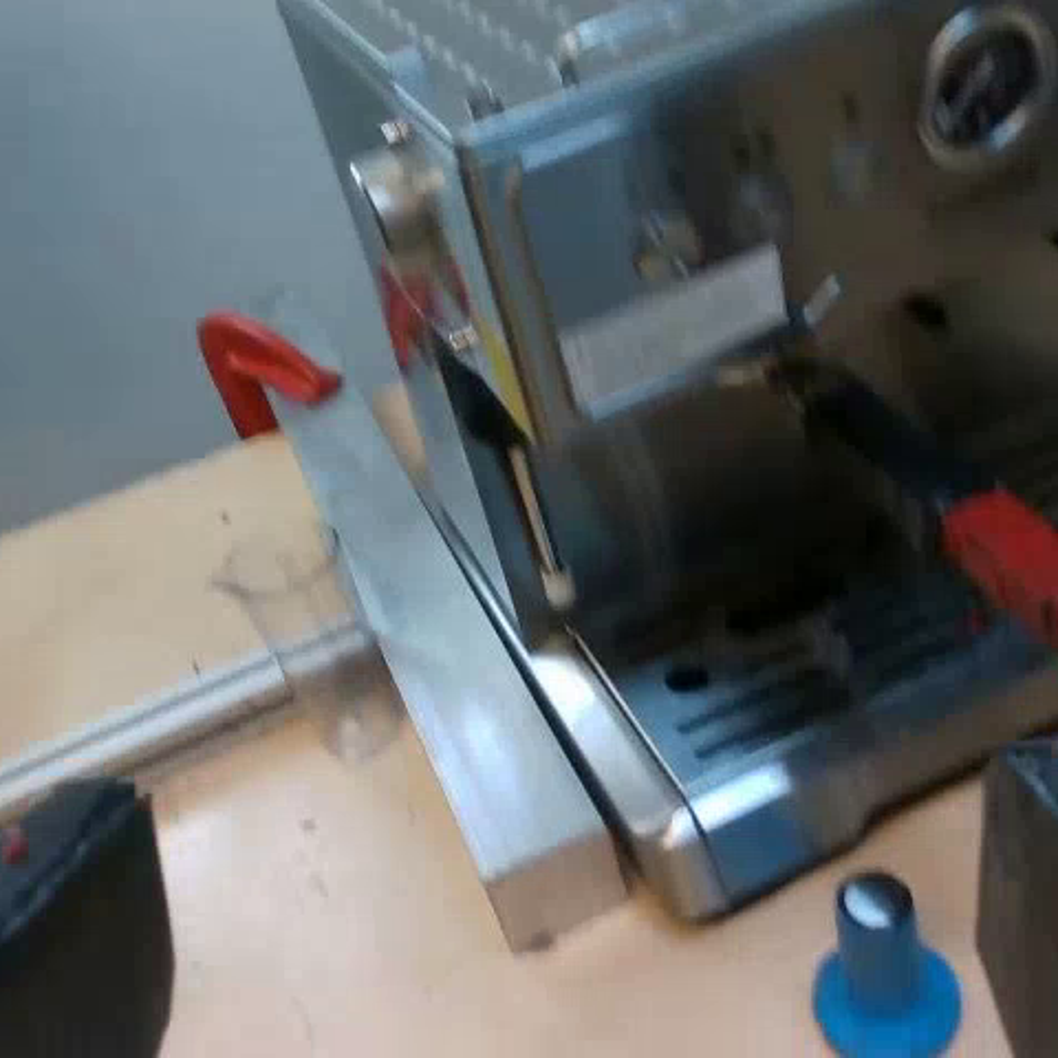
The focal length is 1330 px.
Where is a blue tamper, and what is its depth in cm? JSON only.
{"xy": [882, 970], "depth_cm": 43.8}
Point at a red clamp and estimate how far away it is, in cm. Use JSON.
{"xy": [258, 364], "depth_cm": 81.4}
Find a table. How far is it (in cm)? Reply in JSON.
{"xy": [82, 640], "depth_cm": 74.5}
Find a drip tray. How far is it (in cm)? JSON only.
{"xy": [810, 706], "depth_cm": 51.9}
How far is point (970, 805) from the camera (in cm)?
53.3
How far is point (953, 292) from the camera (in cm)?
56.2
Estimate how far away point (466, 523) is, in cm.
61.4
